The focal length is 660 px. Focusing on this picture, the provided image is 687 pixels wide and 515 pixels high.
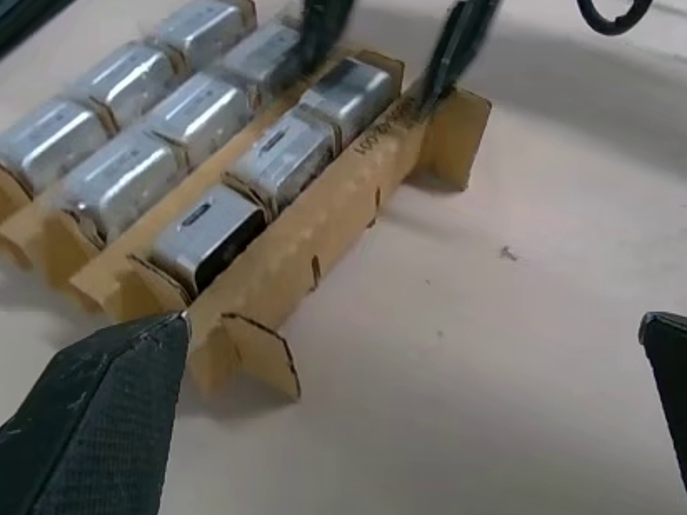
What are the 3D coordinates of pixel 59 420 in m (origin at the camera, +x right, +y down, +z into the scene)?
(-0.028, 0.016, 0.065)

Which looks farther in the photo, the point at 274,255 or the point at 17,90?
the point at 17,90

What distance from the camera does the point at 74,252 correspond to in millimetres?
246

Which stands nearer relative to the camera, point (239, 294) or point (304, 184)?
point (239, 294)

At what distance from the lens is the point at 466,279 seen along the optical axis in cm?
27.7

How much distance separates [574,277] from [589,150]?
0.08 meters

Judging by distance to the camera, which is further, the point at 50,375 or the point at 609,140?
the point at 609,140

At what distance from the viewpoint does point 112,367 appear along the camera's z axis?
0.07 m

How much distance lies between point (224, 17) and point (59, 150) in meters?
0.11

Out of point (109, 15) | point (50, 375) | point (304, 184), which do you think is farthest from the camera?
point (109, 15)

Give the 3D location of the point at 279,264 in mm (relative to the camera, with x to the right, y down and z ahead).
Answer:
(-22, 3, 235)

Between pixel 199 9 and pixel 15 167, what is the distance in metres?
0.12

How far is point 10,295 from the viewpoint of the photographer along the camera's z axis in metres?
0.27

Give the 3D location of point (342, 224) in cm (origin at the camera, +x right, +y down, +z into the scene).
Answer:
(0.0, -1.3, 26.7)

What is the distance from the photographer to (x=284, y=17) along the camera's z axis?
1.033 feet

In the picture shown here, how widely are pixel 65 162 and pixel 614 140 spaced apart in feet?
0.83

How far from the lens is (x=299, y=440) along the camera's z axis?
23.1 cm

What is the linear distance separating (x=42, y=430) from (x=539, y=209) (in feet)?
0.88

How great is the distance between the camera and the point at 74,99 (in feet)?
0.91

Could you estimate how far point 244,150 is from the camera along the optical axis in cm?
26.9

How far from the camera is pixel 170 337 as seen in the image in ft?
0.31

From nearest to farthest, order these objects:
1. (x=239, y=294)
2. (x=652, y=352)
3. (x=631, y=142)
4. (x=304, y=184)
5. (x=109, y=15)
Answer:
1. (x=652, y=352)
2. (x=239, y=294)
3. (x=304, y=184)
4. (x=631, y=142)
5. (x=109, y=15)

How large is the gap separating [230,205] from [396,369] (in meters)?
0.09
